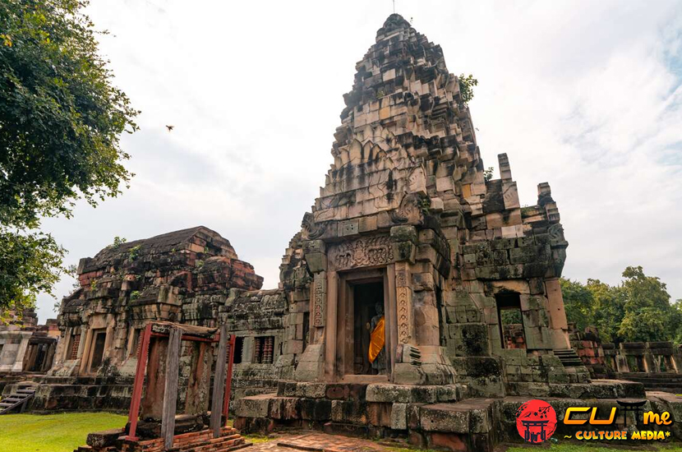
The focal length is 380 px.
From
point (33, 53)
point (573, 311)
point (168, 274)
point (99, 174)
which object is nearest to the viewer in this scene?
point (33, 53)

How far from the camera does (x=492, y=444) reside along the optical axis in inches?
245

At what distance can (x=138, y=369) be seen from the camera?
5.80 m

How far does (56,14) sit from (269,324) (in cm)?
1171

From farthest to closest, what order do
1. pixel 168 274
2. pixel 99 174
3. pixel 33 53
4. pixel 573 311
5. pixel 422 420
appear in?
pixel 573 311 > pixel 168 274 > pixel 99 174 > pixel 33 53 > pixel 422 420

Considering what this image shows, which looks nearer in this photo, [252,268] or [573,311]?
[252,268]

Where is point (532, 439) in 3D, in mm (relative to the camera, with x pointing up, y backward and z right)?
(-3979, -7047, 3565)

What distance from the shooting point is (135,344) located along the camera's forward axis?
15.2m

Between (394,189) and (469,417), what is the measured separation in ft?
16.8

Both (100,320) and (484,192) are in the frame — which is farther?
(100,320)

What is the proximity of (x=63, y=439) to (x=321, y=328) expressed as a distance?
6.80 m

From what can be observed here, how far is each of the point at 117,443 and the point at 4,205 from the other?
26.7ft

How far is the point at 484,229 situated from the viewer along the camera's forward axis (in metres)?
10.9

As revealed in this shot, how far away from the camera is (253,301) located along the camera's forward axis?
531 inches

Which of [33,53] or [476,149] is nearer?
[33,53]

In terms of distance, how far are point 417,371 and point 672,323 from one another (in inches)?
1640

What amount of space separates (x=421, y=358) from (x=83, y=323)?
1576 cm

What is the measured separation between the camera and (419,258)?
8.58m

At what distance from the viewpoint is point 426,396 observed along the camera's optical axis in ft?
22.6

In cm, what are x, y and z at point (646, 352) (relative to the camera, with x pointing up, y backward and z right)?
(-654, -1959, 1584)

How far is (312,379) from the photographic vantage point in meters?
8.37

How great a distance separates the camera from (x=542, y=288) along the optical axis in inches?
373

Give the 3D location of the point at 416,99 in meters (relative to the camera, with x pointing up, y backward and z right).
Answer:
(4.03, -12.05, 2.40)
